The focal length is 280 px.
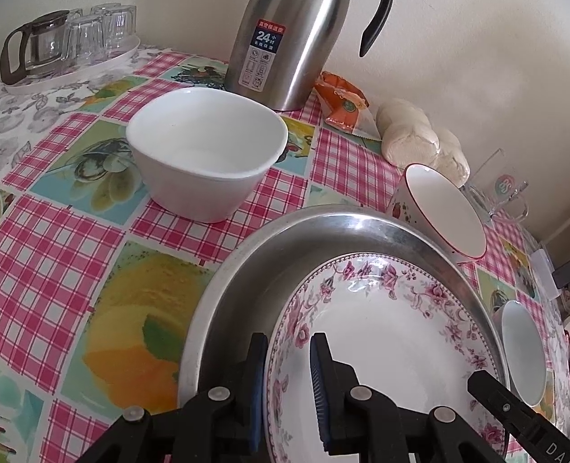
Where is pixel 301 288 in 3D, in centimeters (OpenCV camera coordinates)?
(0.7, 2.6, 12.7)

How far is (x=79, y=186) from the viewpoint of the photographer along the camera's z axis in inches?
7.32

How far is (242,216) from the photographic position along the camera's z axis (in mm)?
222

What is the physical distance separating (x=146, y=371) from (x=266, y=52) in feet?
1.122

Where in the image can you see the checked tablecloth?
(40,239)

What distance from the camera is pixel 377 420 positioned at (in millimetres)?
59

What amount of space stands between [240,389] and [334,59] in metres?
0.515

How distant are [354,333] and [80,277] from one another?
18.2 cm

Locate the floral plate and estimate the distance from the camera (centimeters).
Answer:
(383, 348), 15.7 centimeters

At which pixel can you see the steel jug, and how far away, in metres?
(306, 32), 0.270 metres

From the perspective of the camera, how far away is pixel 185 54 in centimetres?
39.6

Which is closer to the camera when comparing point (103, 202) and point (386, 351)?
point (386, 351)

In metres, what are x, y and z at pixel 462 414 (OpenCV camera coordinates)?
(0.127, 0.123, 0.134)

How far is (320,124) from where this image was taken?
363mm

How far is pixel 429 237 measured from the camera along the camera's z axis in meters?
0.205

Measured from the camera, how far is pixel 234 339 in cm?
10.8

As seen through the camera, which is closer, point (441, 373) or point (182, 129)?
point (441, 373)

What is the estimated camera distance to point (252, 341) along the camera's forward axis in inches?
4.02

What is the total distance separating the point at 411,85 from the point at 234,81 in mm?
318

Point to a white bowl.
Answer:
[207,162]

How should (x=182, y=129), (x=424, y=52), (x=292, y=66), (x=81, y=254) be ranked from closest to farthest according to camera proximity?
(x=81, y=254) → (x=182, y=129) → (x=292, y=66) → (x=424, y=52)

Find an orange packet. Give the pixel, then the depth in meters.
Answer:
(341, 101), 0.345 meters
